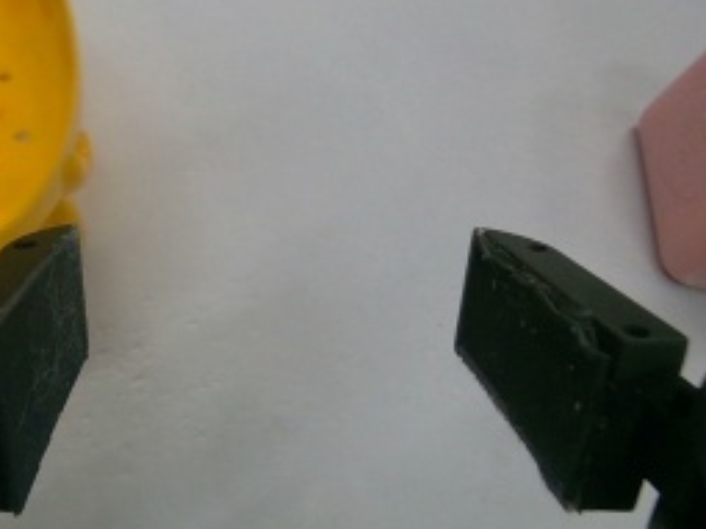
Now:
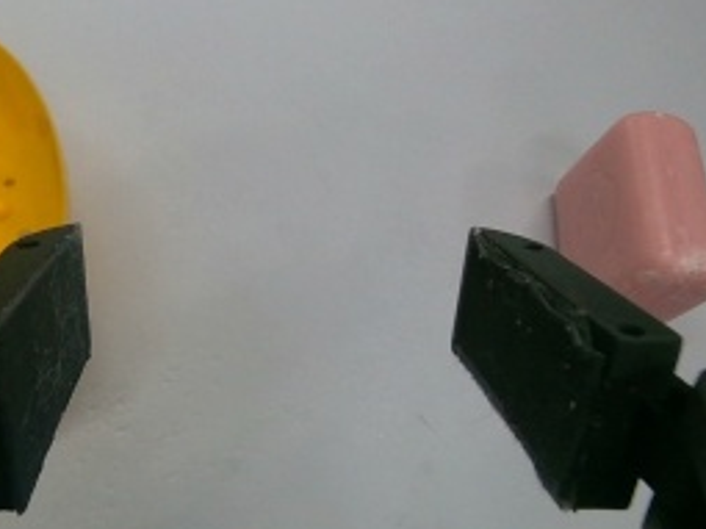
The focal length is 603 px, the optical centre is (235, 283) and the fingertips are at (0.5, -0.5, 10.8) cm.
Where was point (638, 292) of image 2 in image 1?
out of view
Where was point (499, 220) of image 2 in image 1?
[574, 154]
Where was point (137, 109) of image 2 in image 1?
[155, 15]
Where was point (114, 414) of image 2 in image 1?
[130, 359]
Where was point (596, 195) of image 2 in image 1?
out of view
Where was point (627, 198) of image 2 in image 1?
out of view
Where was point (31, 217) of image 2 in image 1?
[31, 118]
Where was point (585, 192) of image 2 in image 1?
[688, 114]
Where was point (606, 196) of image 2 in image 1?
out of view
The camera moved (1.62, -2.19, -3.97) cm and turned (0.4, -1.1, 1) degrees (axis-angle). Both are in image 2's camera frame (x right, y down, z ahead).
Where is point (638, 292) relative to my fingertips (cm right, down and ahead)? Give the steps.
Same point in image 1: out of view, so can't triangulate
Depth ≈ 20.0 cm
Right of the camera = (x - centre x) × depth / focal length = (638 - 235) × 20.0 / 603 = 13.4 cm
Down from the camera = (y - centre y) × depth / focal length = (292 - 283) × 20.0 / 603 = 0.3 cm
Offset = (right, down, depth) - fingertips = (13.4, 0.3, 20.0) - (0.5, -0.5, 10.8) = (12.9, 0.8, 9.2) cm
Would closing now pinch that exact spot? no
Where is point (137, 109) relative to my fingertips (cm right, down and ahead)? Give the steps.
Same point in image 1: (155, 15)
Lens distortion: small
Corrected for the turn = (155, 15) rotated by (-0.4, 1.1, -1) degrees = (162, 22)
Shift in y = 22 - 109 = -87 px
Pixels from centre = 22 - 283 = -261 px
Depth = (focal length × move down - pixels from centre × move ahead) / shift = (603 × (-2.19) - (-261) × (-3.97)) / (-87) = (-1320.57 - 1036.17) / (-87) = -2356.74 / (-87) = 27.1 cm
Right of the camera = (x - centre x) × depth / focal length = (137 - 235) × 27.1 / 603 = -4.4 cm
Down from the camera = (y - centre y) × depth / focal length = (109 - 283) × 27.1 / 603 = -7.8 cm
Offset = (right, down, depth) - fingertips = (-4.4, -7.8, 27.1) - (0.5, -0.5, 10.8) = (-4.9, -7.3, 16.3) cm
Would closing now pinch that exact spot? no
